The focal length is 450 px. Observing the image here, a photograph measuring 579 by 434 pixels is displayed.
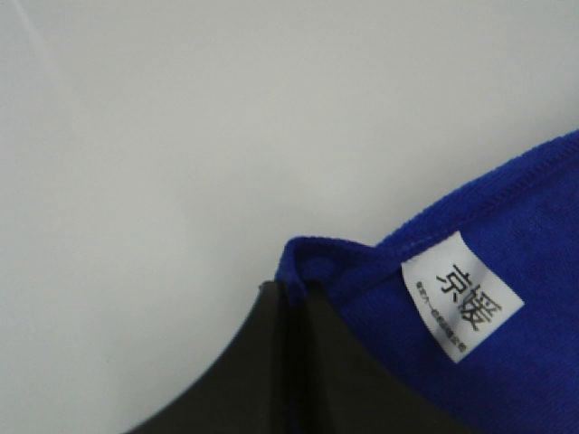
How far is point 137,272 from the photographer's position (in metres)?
0.246

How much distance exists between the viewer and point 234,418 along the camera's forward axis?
62 millimetres

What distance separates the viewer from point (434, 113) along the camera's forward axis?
28.1cm

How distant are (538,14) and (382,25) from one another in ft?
0.355

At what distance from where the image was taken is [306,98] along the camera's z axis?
0.309 meters

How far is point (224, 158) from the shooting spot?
0.287 metres

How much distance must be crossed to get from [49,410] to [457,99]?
0.922 ft

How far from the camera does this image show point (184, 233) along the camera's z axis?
0.257m

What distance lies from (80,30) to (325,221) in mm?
313

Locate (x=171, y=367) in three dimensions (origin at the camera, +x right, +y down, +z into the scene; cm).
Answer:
(-5.5, 8.0, 21.2)

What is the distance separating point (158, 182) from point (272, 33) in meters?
0.161

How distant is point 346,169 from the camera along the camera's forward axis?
26.5cm

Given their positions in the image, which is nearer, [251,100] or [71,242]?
[71,242]

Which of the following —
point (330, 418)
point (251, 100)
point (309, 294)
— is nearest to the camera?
point (330, 418)

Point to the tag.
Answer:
[461, 297]

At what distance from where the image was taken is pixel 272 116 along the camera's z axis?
0.995 feet

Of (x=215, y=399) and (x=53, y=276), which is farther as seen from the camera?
(x=53, y=276)

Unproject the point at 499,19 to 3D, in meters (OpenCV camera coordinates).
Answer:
(0.152, -0.128, 0.324)
